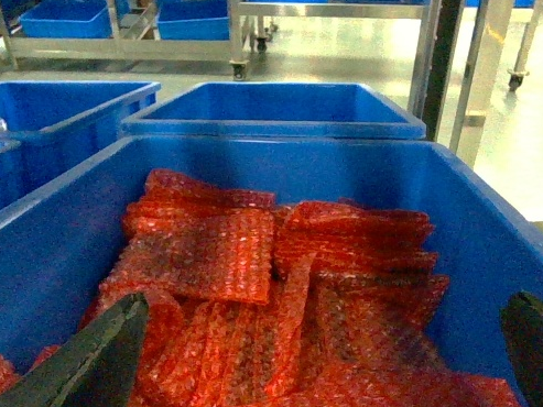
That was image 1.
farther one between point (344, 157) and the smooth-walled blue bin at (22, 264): point (344, 157)
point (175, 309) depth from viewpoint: 30.4 cm
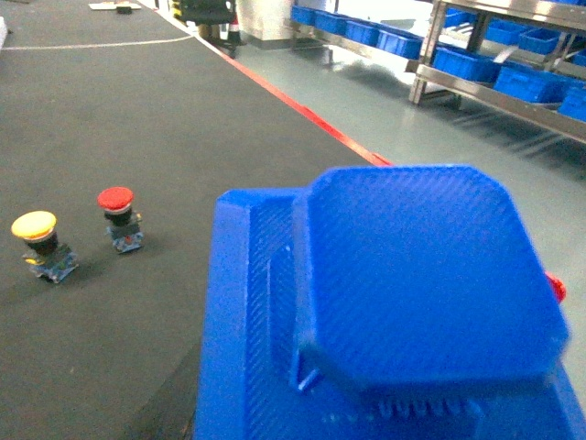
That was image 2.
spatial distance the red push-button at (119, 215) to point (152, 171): 21.7 cm
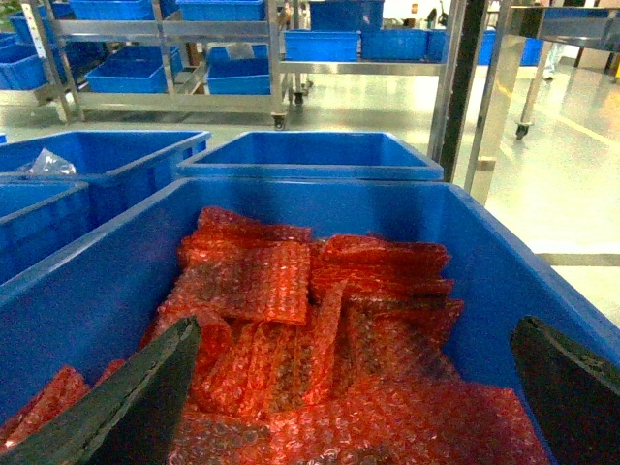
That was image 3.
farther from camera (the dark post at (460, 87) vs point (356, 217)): the dark post at (460, 87)
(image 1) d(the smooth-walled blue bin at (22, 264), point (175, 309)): 10.6 cm
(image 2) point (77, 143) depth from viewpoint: 69.1 cm
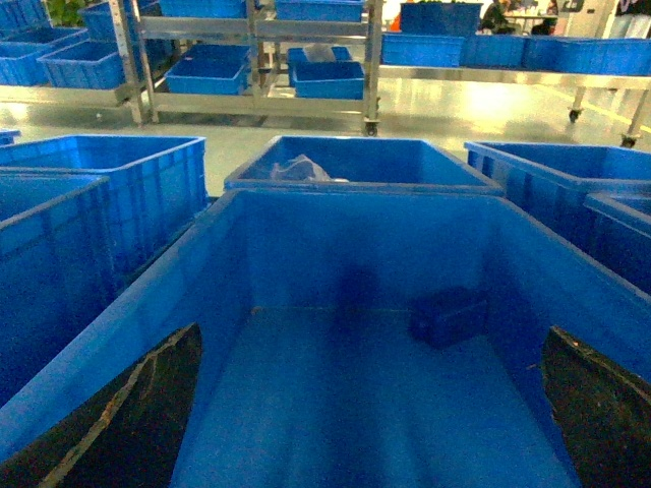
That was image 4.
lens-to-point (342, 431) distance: 36.3 cm
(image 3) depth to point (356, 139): 92.9 cm
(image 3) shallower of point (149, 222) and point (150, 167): point (149, 222)
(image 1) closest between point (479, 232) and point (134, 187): point (479, 232)
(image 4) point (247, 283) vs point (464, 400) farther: point (247, 283)
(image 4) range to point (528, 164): 62.7 cm
